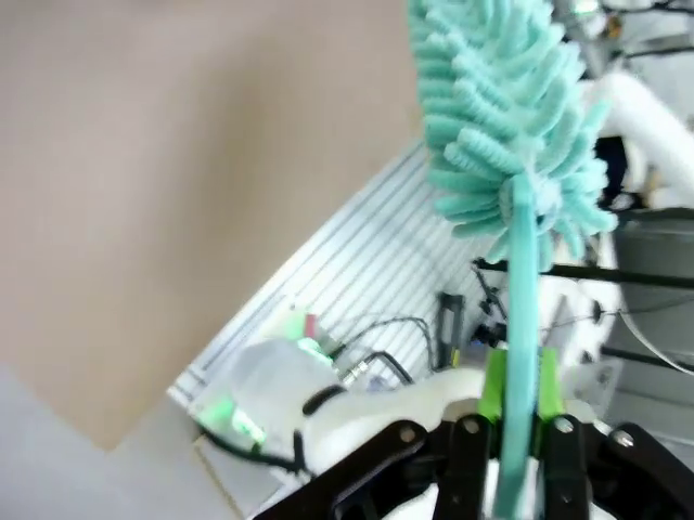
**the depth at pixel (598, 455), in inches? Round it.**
Depth: 3 in.

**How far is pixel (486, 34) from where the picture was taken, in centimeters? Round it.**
That's 15 cm.

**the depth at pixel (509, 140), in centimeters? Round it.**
14 cm or so.

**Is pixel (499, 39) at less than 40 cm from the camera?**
yes

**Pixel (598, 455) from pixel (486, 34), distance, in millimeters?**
It's about 176 mm.

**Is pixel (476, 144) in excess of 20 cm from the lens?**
no

